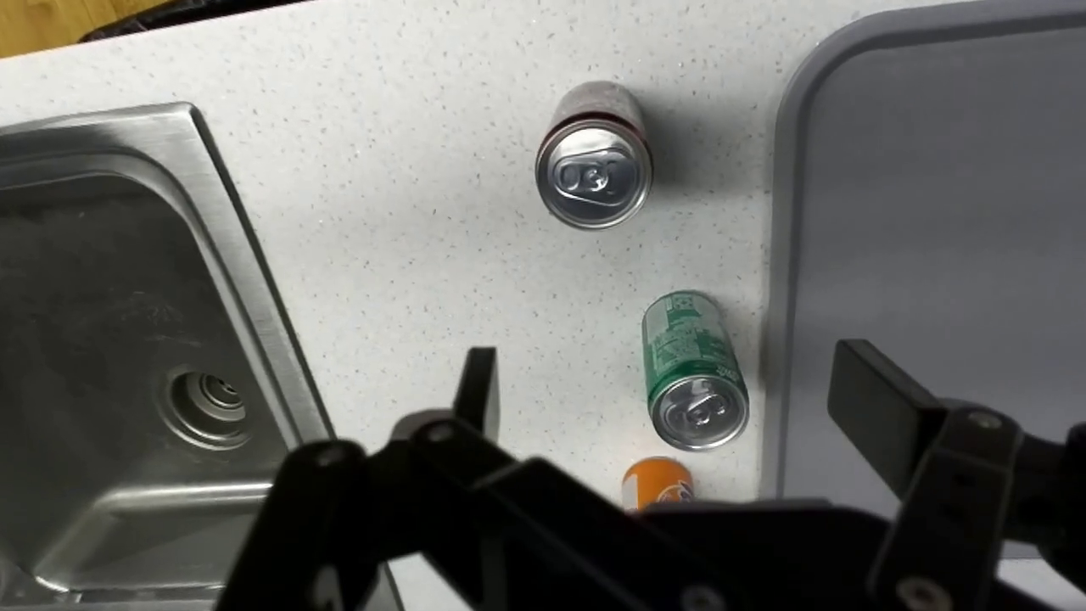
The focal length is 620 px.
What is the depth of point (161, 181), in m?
0.425
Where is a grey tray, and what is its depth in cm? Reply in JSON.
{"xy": [929, 170], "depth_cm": 37.3}
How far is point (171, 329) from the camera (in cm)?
61.7
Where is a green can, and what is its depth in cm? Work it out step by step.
Pixel: (696, 387)
Edge pixels: (647, 385), (735, 356)
Span in the image = sqrt((735 - 647)^2 + (385 - 356)^2) = 93 px
True span ≈ 5.3 cm
Distance = focal length * true span / span in the image = 620 * 5.3 / 93 = 35.3 cm
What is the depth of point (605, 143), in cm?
28.2
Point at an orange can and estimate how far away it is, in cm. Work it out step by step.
Pixel: (657, 482)
Edge pixels: (622, 487), (691, 476)
Span in the image = sqrt((691 - 622)^2 + (487 - 476)^2) = 70 px
True span ≈ 5.5 cm
Distance = focal length * true span / span in the image = 620 * 5.5 / 70 = 48.7 cm
